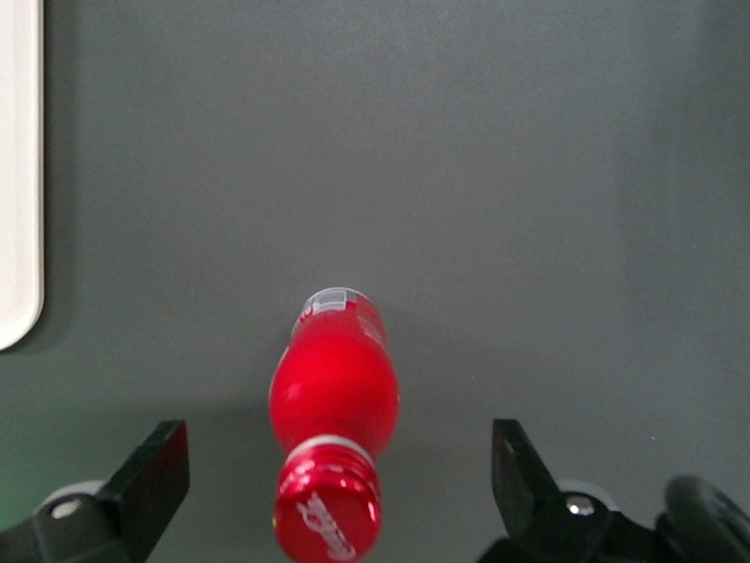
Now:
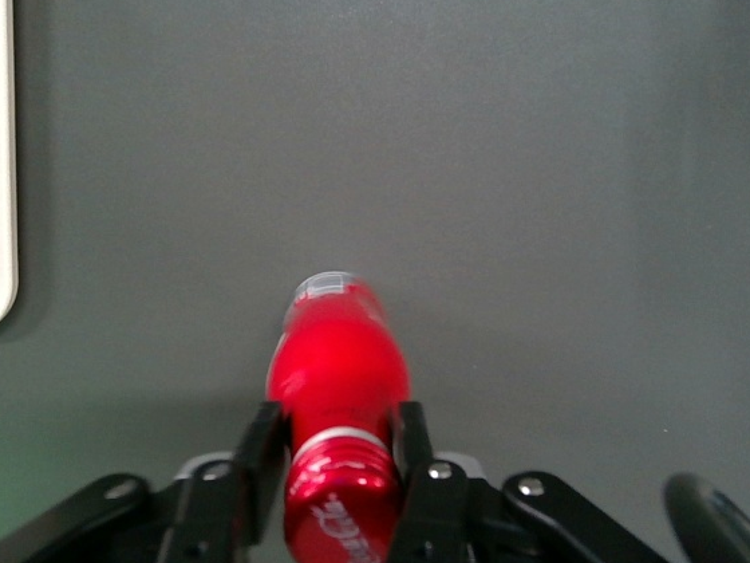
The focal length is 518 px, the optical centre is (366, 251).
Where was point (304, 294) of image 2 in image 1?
[310, 309]
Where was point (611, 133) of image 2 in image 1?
[601, 158]
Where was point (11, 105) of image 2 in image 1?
[39, 131]
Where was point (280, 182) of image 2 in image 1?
[290, 204]
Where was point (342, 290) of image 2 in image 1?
[344, 306]
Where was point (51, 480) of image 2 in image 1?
[72, 484]
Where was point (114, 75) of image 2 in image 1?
[136, 104]
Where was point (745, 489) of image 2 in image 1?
[728, 494]
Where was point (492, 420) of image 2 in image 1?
[488, 427]
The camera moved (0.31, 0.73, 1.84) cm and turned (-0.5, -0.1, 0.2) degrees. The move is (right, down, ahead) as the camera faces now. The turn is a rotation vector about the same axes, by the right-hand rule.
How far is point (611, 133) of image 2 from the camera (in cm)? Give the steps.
Match in image 1: (601, 158)
Lens distortion: small
With the camera's turn undone = (601, 158) rotated by (0.5, 0.1, -0.2) degrees = (602, 152)
Shift in y = 152 − 133 = 19 px
Pixels from centre = 152 − 251 = -99 px
Depth = (focal length × move down − pixels from centre × move ahead) ÷ shift = (518 × 0.73 − (-99) × 1.84) ÷ 19 = (378.14 − (-182.16)) ÷ 19 = 560.3 ÷ 19 = 29.5 cm
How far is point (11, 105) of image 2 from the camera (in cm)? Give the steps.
Match in image 1: (39, 131)
Lens distortion: small
With the camera's turn undone = (39, 131) rotated by (0.5, 0.1, -0.2) degrees = (39, 128)
Shift in x = 39 − 11 = 28 px
Pixels from centre = 39 − 366 = -327 px
Depth = (focal length × move right − pixels from centre × move ahead) ÷ shift = (518 × 0.31 − (-327) × 1.84) ÷ 28 = (160.58 − (-601.68)) ÷ 28 = 762.26 ÷ 28 = 27.2 cm
